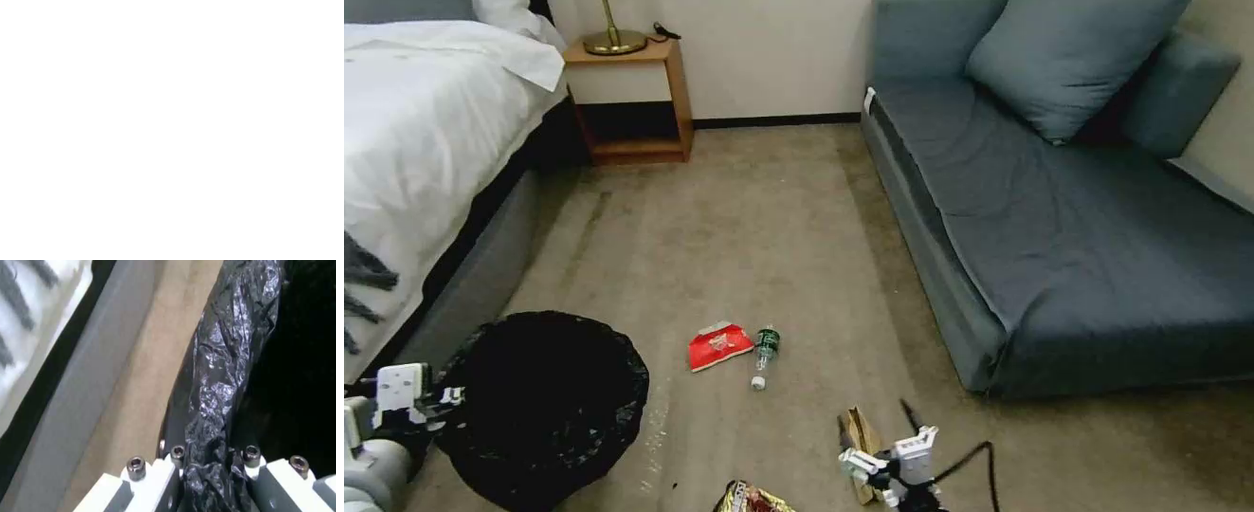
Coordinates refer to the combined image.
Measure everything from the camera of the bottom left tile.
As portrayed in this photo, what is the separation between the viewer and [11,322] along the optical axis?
289mm

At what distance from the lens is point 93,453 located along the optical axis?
0.581m

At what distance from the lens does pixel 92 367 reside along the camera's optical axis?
55.6cm

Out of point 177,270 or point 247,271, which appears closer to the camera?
point 247,271

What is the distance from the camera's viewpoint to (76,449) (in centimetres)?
55.0

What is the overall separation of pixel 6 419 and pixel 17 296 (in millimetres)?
127

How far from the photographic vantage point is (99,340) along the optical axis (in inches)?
22.12

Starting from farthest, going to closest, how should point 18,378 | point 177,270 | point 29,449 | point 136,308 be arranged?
point 177,270
point 136,308
point 29,449
point 18,378

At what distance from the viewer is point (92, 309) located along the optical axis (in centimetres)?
55.2

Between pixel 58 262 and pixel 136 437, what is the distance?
34.6 cm

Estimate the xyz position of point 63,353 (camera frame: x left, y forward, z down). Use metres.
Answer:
(0.212, 0.457, -0.049)

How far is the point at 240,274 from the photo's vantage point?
120mm

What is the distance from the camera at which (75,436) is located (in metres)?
0.539

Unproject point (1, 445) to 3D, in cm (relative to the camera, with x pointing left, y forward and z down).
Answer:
(25.1, 34.0, 6.9)

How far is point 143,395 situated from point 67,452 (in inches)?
8.90

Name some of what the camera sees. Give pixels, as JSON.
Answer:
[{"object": "black bag", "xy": [222, 385]}]

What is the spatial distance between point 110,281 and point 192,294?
13.28 inches

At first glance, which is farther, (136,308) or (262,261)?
(136,308)
